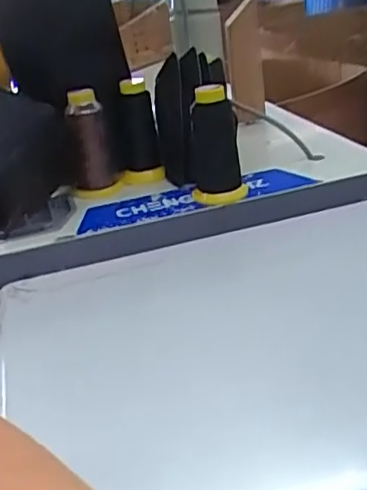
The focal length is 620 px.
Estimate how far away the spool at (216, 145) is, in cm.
68.9
